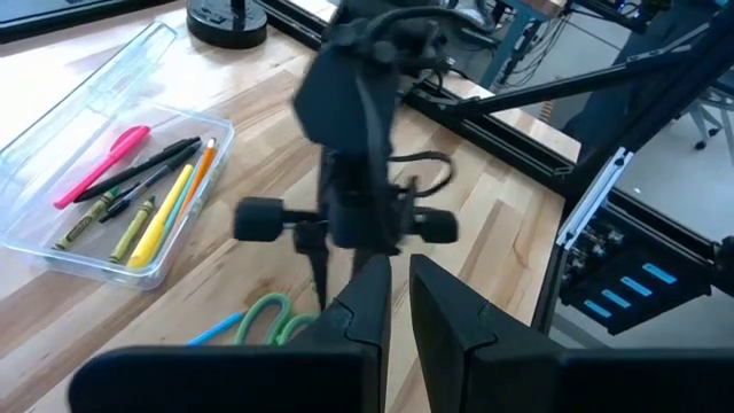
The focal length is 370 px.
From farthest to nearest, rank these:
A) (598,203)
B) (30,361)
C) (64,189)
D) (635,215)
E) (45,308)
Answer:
(635,215) → (598,203) → (64,189) → (45,308) → (30,361)

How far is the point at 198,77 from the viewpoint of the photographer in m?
0.525

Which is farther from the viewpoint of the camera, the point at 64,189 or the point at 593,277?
the point at 593,277

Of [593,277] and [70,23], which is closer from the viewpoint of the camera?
[70,23]

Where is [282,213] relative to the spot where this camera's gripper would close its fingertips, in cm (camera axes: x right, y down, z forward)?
(-7.8, -1.6, 17.9)

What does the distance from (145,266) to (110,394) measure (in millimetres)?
357

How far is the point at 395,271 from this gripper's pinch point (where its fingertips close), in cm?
30.4

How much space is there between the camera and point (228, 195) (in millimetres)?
414

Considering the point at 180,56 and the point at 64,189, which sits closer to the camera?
the point at 64,189

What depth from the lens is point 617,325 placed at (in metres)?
0.650

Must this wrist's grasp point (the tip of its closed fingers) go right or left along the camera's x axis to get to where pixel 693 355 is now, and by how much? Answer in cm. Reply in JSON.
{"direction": "right", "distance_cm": 2.1}

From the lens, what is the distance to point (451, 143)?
0.590m

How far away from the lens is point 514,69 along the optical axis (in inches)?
107.27

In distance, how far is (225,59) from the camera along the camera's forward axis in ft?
1.866

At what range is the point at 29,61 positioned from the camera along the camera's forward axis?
45.6cm

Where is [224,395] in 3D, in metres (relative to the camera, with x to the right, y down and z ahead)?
(-0.014, 0.018, 0.035)

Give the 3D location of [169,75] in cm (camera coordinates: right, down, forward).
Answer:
(-27.9, -18.7, 51.1)

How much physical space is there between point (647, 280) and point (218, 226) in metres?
0.633

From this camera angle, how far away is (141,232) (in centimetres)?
36.0

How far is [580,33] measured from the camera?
3286 millimetres

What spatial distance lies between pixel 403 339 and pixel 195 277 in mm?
207

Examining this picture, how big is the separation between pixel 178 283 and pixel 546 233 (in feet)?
1.513

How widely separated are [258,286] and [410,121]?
1.202ft

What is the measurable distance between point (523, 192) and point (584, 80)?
0.171 metres

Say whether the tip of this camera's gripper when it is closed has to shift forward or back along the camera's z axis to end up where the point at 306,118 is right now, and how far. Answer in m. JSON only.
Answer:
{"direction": "forward", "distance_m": 0.112}

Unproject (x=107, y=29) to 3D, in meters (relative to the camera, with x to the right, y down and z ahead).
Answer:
(-0.382, -0.262, 0.534)

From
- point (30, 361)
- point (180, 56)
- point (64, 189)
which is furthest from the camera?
point (180, 56)
